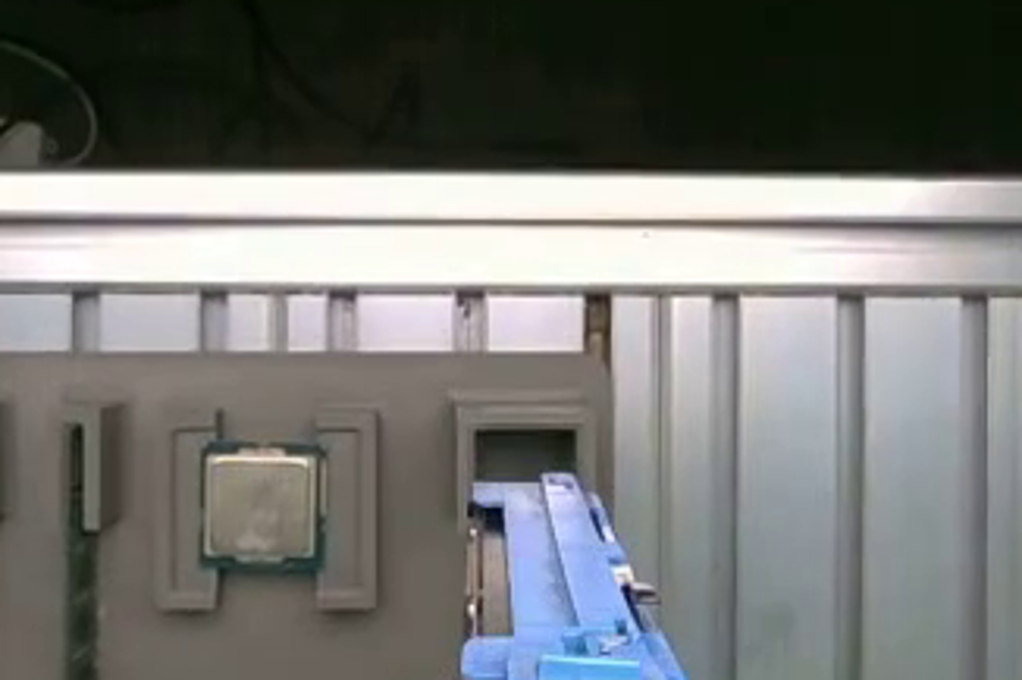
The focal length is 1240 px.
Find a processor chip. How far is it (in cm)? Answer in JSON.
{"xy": [261, 490], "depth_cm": 36.6}
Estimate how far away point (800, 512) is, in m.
0.392
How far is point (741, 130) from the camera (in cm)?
124.3
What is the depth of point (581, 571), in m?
0.177
